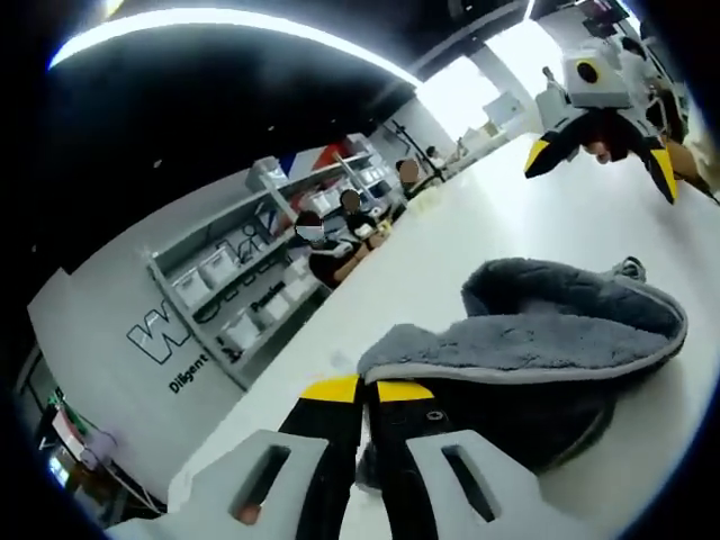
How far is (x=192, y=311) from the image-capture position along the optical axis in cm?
144.9

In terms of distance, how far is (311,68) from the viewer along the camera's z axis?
2.11 m

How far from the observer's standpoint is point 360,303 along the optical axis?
68.9 cm

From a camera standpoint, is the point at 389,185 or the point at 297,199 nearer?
the point at 297,199

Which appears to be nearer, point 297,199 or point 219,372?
point 219,372

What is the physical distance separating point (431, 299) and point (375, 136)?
6.29m

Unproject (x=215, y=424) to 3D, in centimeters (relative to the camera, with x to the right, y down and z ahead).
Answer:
(-144.0, 149.4, 160.6)

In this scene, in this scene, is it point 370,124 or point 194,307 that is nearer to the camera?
point 194,307

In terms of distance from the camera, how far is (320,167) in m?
4.15

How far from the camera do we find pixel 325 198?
3.06 m

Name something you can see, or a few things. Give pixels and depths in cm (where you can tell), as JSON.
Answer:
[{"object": "soft grey fluffy towel", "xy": [557, 338]}, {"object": "white desk", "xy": [471, 236], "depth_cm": 52.3}]

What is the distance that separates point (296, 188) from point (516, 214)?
305.4cm

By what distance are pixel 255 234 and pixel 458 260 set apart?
2.84 metres

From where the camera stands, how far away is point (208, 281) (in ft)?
5.65

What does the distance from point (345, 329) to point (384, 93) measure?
5203mm

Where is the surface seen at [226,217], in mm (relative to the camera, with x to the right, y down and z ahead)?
(-1394, -531, 2091)

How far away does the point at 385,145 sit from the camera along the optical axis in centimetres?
557.9

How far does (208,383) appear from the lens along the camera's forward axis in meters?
1.77
